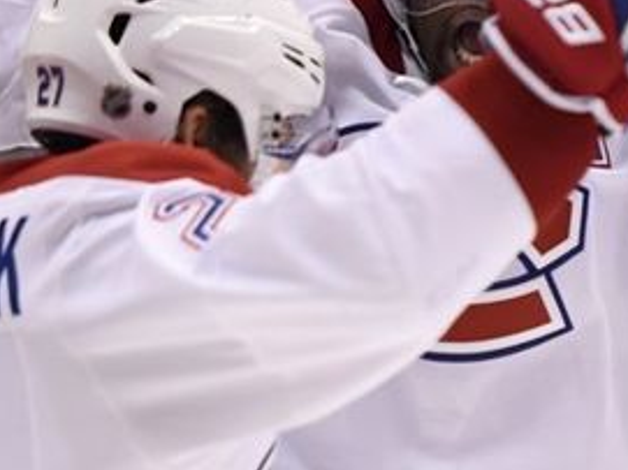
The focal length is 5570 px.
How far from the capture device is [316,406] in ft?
13.7

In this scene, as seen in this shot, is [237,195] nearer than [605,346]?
Yes

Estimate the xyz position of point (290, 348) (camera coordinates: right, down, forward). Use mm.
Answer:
(-17, 83, 4074)

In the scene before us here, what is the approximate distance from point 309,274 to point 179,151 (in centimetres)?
34

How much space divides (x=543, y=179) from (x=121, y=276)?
0.32 m

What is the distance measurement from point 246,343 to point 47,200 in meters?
0.31

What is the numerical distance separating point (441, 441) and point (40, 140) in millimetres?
790

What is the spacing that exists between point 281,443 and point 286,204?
1.42m

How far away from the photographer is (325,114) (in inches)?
220

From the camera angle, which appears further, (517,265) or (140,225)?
(517,265)

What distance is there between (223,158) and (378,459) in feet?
2.55

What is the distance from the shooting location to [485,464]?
5376 mm

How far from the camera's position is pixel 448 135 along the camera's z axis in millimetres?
4102

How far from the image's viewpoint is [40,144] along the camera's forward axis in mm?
4772

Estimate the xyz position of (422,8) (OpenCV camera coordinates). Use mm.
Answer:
(110, -229, 5624)

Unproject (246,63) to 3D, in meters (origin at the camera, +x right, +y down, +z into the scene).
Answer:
(-0.06, -0.14, 4.56)

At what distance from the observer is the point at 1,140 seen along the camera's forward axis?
19.5 ft

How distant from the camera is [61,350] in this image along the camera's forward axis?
4.18 metres

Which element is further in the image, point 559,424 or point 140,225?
point 559,424

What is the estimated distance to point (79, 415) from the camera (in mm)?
4195

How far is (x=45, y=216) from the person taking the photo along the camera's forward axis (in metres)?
4.28
